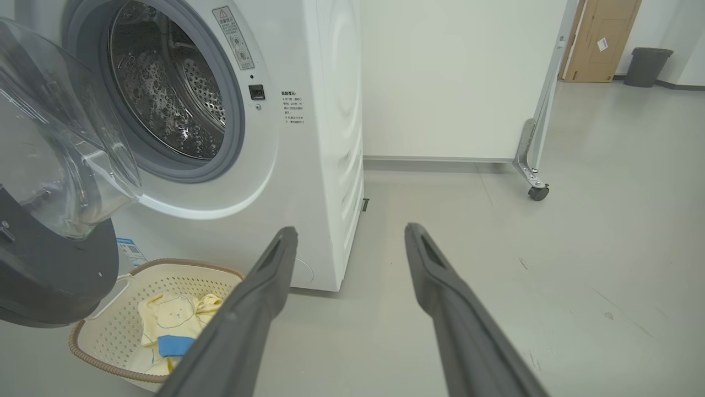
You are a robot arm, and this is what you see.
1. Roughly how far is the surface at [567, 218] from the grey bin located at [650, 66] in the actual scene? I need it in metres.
I get 2.536 m.
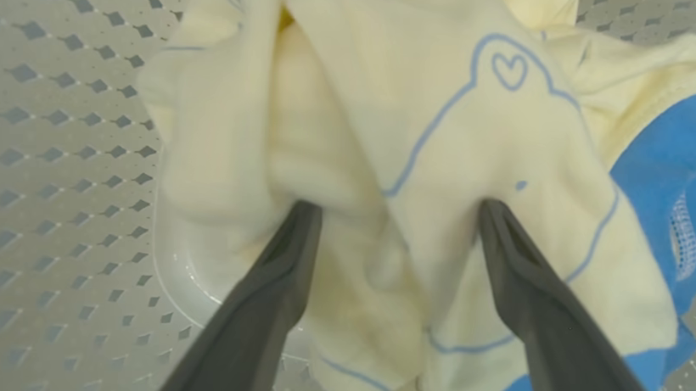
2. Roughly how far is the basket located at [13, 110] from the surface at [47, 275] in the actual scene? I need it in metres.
I get 0.063 m.
